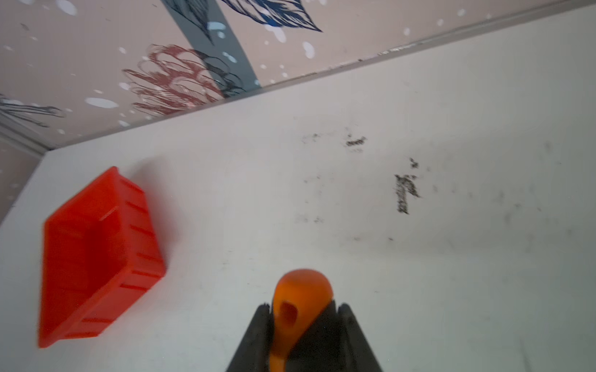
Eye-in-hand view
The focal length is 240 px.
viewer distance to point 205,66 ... 46.3 centimeters
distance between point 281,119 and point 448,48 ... 26.9 centimeters
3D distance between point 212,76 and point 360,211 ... 38.6 centimeters
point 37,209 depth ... 52.9 centimeters
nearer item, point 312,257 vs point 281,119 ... Point 312,257
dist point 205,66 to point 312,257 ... 39.3 centimeters
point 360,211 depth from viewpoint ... 28.7 centimeters
